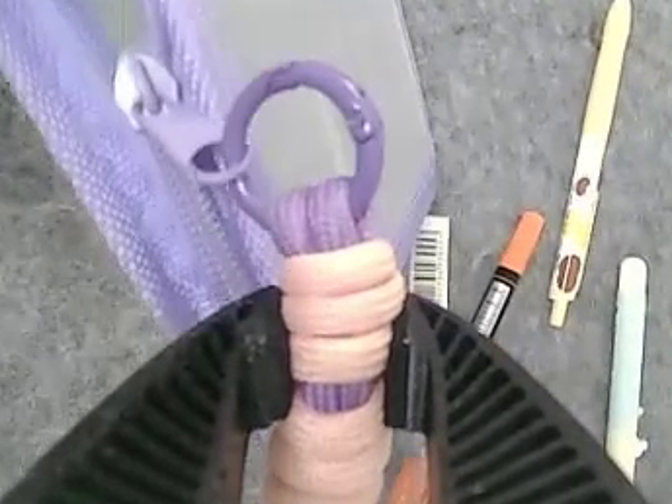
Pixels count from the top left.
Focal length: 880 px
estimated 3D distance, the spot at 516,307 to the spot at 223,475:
10.5 in.
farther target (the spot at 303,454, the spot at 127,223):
The spot at 127,223.
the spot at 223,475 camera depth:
4.0 in.
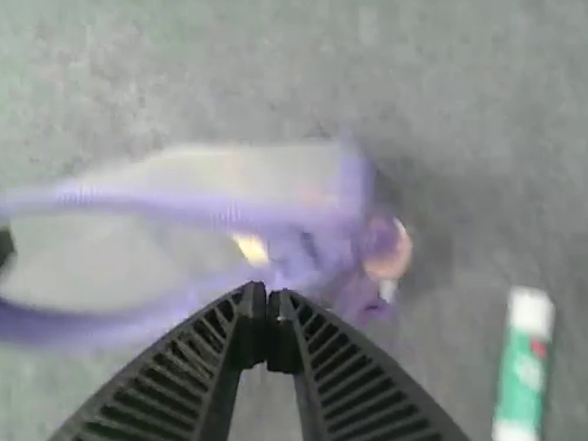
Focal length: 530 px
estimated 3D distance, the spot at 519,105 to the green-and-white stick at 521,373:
6.6 in.
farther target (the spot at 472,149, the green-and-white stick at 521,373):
The spot at 472,149.
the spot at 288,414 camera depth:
11.9 in.
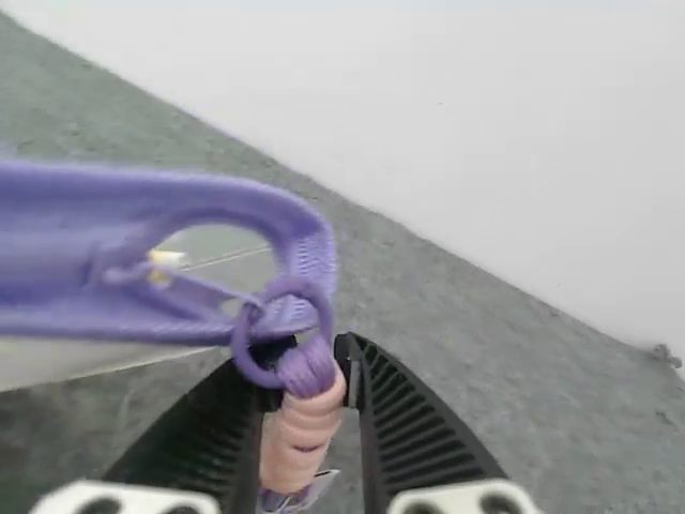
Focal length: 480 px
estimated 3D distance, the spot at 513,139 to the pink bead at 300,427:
16.1 in.
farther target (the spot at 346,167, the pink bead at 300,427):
The spot at 346,167.
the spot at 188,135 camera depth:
17.6 in.
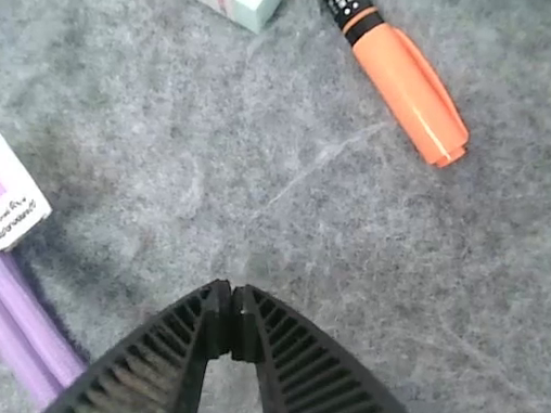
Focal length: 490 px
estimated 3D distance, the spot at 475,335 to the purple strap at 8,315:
4.9 in.
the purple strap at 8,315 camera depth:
4.8 in.
